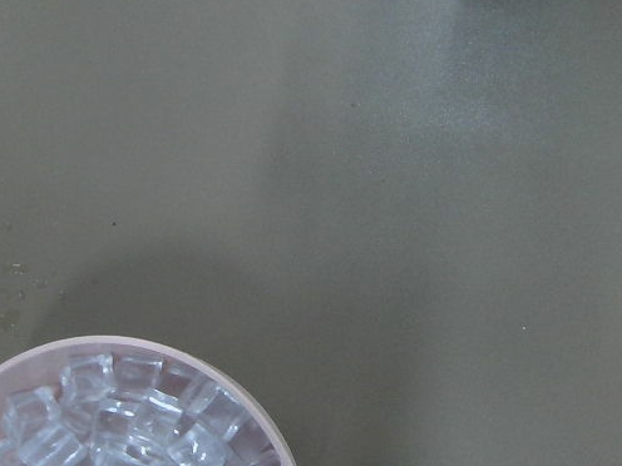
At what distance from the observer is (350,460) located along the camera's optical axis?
345mm

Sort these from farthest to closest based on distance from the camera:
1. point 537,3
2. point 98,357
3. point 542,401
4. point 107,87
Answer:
point 107,87
point 537,3
point 542,401
point 98,357

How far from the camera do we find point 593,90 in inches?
13.80

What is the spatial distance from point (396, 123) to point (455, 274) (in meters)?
0.10

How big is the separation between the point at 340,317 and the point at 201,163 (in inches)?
5.30

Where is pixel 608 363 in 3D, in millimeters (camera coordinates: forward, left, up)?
(331, -171, -75)

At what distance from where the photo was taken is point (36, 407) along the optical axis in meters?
0.31

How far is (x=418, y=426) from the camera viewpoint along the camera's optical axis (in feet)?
1.12

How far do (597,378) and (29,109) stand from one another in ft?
1.32

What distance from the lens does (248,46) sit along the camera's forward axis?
38.5 centimetres

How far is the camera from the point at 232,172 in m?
0.38

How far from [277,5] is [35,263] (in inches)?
9.26

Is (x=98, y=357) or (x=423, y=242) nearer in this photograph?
(x=98, y=357)

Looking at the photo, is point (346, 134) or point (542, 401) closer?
point (542, 401)

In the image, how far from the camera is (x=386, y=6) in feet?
1.23

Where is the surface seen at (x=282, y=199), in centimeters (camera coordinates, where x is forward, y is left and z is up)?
(36.9, 1.8, 2.1)

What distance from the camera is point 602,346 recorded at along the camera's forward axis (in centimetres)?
33.3

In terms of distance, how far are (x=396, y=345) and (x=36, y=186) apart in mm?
260

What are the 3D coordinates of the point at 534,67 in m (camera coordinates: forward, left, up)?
(0.357, -0.140, 0.104)

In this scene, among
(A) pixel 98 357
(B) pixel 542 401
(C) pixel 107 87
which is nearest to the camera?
(A) pixel 98 357

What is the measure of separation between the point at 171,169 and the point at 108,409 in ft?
0.50

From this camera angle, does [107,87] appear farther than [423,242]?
Yes

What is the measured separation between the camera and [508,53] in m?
0.36
